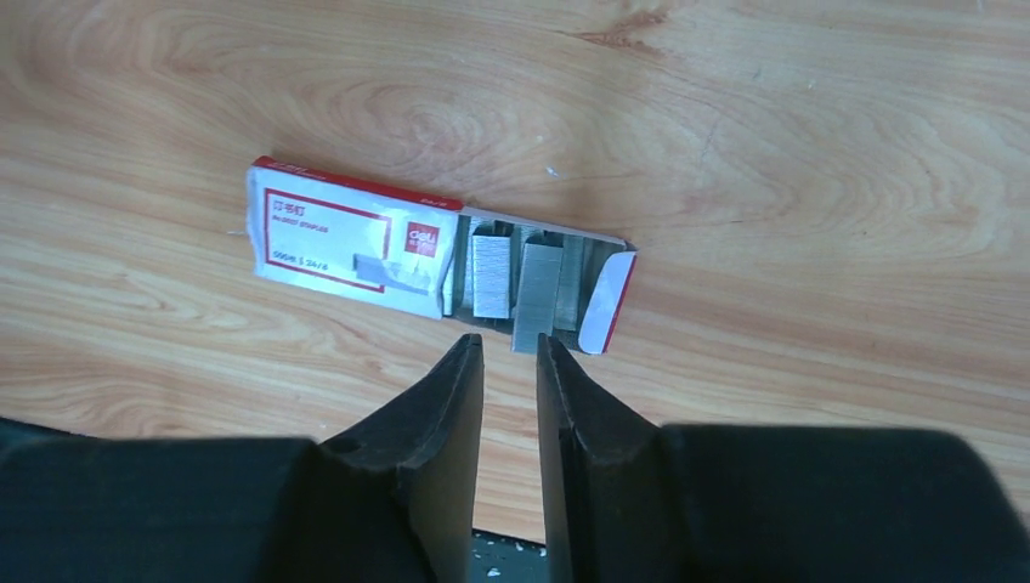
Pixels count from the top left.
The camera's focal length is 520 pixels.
The distance from the camera to the grey staple strip at (542, 255) is 16.2 cm.
The estimated width of the grey staple strip at (542, 255) is 1.2 cm.
